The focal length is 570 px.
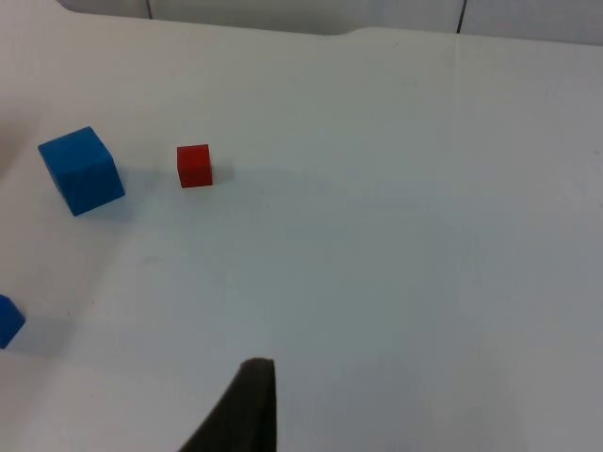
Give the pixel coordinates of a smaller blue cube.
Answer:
(8,321)

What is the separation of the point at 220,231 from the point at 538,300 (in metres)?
0.276

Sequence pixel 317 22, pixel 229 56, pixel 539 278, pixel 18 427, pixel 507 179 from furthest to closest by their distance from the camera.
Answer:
pixel 317 22, pixel 229 56, pixel 507 179, pixel 539 278, pixel 18 427

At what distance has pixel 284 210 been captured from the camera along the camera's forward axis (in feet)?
1.746

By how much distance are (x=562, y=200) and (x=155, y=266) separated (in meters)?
0.378

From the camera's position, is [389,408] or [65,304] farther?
[65,304]

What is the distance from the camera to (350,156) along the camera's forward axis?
0.582m

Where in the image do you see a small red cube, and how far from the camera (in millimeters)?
(195, 167), 531 millimeters

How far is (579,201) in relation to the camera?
1.790ft

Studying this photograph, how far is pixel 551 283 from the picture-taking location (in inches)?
19.03

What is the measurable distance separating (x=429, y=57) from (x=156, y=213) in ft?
1.264

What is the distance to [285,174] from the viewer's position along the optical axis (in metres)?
0.563

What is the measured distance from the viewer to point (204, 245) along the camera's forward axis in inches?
19.87

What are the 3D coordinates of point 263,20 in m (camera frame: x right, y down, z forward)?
(-0.048, -0.291, 0.756)

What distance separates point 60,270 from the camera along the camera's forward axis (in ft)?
1.590

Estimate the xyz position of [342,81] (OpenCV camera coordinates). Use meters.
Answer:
(0.048, -0.186, 0.663)

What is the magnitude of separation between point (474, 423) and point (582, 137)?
355 mm

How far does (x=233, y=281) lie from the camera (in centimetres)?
48.0

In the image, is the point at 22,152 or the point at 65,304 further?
the point at 22,152
